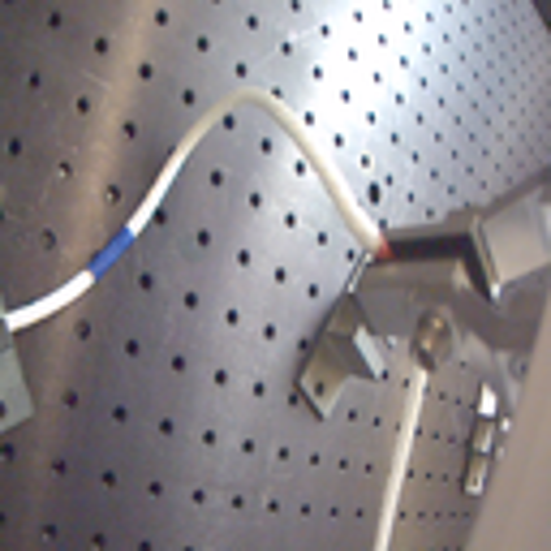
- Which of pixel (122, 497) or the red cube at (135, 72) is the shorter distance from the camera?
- This photo doesn't show any red cube.
- Under 10 centimetres from the camera, the small grey fixture at (346, 359)? True or false?
- False
- What distance is pixel (445, 101) from the camera at?
- The depth is 34.5 centimetres.
